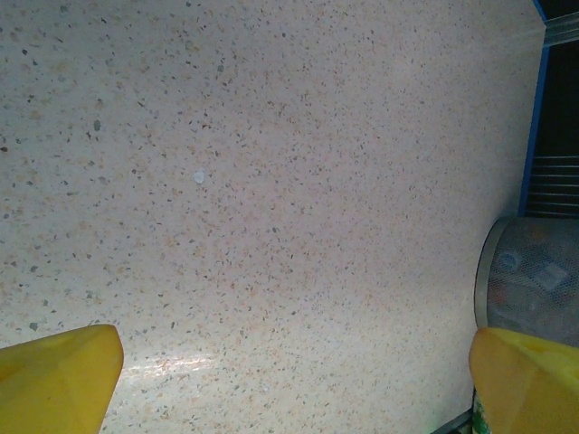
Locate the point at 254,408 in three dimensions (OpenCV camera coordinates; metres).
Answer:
(-0.027, 0.148, 0.271)

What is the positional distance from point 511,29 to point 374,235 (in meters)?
0.454

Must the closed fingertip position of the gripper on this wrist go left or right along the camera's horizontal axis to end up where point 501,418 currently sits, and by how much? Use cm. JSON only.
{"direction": "right", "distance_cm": 4.8}

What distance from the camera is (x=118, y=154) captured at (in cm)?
18.9

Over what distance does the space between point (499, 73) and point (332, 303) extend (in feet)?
1.511

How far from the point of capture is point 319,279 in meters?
0.306

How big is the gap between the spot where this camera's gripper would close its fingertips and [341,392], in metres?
0.290

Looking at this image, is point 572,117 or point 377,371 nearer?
point 377,371

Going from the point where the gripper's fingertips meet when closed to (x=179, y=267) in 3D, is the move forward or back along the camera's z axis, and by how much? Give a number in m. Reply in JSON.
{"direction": "forward", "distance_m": 0.126}

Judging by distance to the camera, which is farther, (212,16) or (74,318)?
(212,16)

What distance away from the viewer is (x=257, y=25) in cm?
24.0

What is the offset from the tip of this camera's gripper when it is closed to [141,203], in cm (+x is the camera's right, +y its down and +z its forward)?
(-8.6, -4.1, 10.7)

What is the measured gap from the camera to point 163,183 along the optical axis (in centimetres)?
20.8

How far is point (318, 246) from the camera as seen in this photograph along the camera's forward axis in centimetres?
30.1

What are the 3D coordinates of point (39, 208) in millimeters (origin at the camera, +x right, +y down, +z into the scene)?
(-121, -4, 168)

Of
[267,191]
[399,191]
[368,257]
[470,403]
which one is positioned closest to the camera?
[267,191]

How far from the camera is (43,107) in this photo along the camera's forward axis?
166mm

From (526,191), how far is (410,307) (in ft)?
1.476

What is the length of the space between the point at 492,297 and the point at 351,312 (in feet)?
1.008

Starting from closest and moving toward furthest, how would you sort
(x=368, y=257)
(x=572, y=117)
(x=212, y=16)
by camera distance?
(x=212, y=16), (x=368, y=257), (x=572, y=117)

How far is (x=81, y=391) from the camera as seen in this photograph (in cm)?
7.8

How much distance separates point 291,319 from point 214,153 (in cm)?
14.8

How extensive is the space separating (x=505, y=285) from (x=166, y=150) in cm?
51.7

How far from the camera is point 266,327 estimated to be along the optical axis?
27.1cm

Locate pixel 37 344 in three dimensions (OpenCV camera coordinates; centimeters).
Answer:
(-5.6, 2.8, 7.7)

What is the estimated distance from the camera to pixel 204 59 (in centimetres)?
21.7

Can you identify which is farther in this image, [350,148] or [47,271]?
[350,148]
